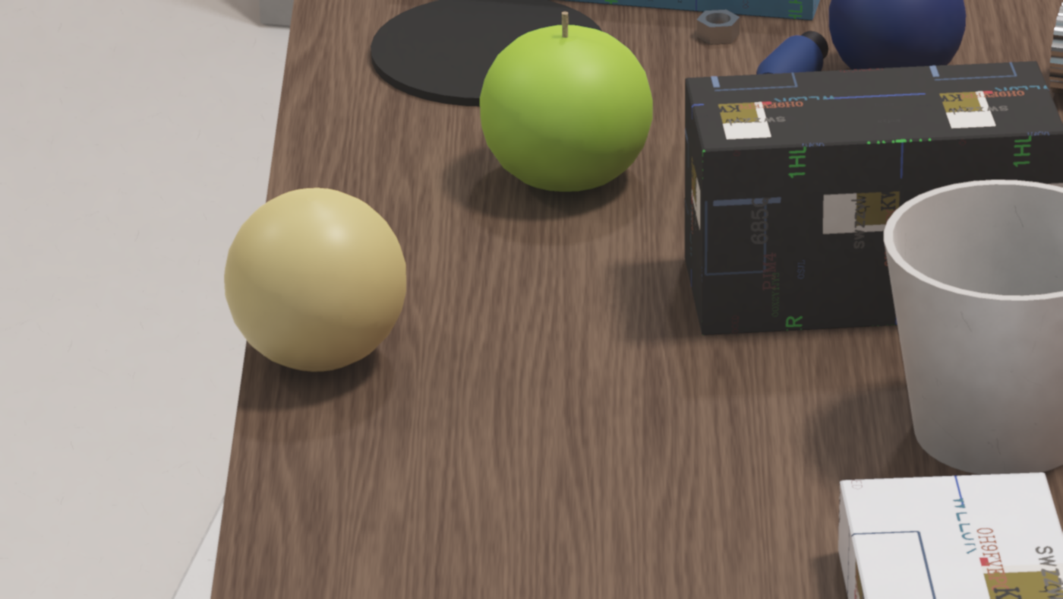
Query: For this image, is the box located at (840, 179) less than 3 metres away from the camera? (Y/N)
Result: Y
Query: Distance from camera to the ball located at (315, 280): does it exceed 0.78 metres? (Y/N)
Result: Y
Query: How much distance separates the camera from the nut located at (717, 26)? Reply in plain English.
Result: The nut located at (717, 26) is at a depth of 1.71 metres.
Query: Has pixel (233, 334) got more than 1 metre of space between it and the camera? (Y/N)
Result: Y
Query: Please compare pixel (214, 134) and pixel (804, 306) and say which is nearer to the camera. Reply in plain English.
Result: Of pixel (214, 134) and pixel (804, 306), nearest the camera position is pixel (804, 306).
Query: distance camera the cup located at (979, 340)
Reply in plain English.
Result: The cup located at (979, 340) is at a depth of 1.38 metres.
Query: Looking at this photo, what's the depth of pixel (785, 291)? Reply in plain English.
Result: Pixel (785, 291) sits 1.50 metres from the camera.
